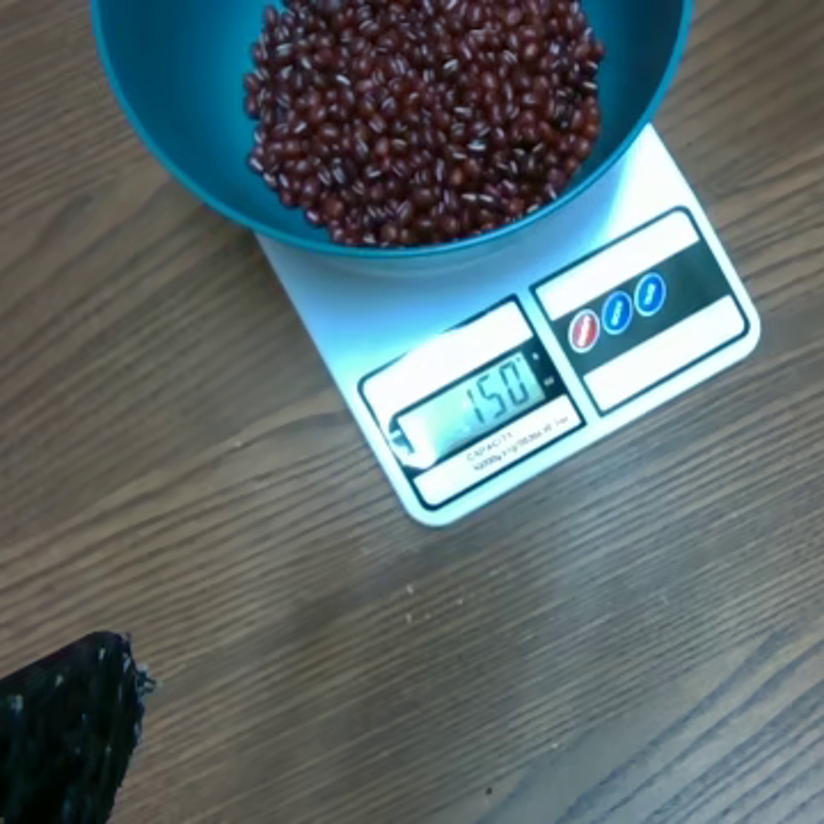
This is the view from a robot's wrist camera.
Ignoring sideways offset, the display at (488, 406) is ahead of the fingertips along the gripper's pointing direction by 17.9 centimetres.
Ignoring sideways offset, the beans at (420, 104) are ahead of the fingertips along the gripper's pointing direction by 20.0 centimetres.
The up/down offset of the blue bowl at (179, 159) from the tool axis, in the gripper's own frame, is 4.5 centimetres up.
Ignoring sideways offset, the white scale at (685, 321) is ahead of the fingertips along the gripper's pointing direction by 19.7 centimetres.
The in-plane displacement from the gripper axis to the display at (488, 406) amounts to 0.5 centimetres to the left and 4.7 centimetres down.
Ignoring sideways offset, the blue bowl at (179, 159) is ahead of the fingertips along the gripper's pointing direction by 14.3 centimetres.
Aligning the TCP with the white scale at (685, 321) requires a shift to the right.
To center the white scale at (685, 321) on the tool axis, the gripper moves 7.0 centimetres to the right and 2.0 centimetres down.
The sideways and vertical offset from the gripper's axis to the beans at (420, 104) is 2.7 centimetres to the left and 5.6 centimetres up.
